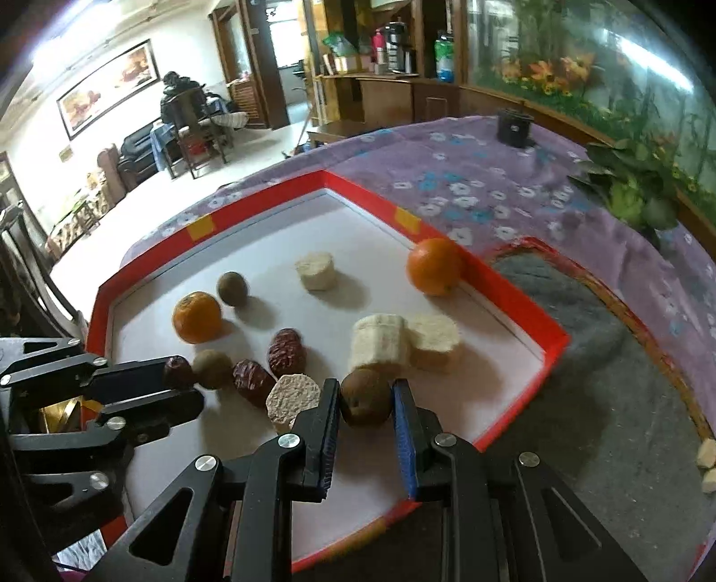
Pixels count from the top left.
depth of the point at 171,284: 196 mm
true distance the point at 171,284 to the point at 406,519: 240 mm
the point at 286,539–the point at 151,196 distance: 3536 mm
